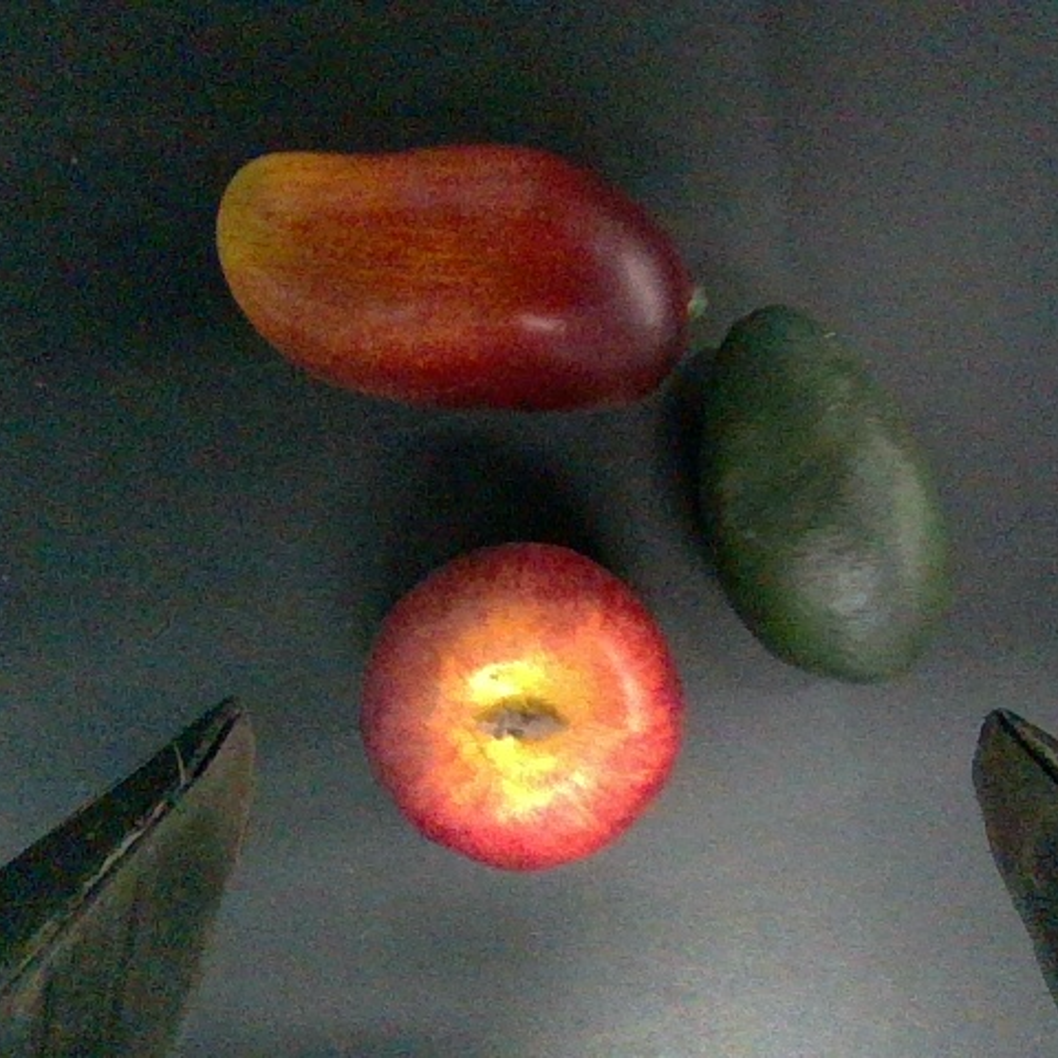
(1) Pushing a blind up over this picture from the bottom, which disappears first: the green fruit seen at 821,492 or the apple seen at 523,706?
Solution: the apple
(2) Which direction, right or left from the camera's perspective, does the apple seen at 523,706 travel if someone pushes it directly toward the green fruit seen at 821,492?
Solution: right
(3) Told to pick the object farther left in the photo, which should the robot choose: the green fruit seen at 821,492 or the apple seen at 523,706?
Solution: the apple
